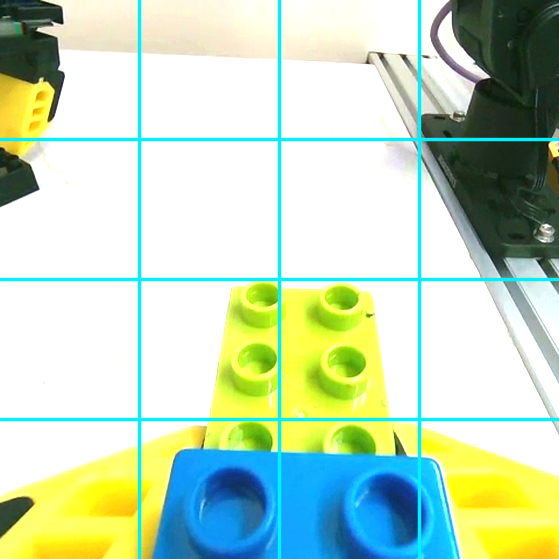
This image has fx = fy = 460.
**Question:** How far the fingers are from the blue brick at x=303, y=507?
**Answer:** around 4.0 cm

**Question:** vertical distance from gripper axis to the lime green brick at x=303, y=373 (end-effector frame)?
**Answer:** 2.1 cm up

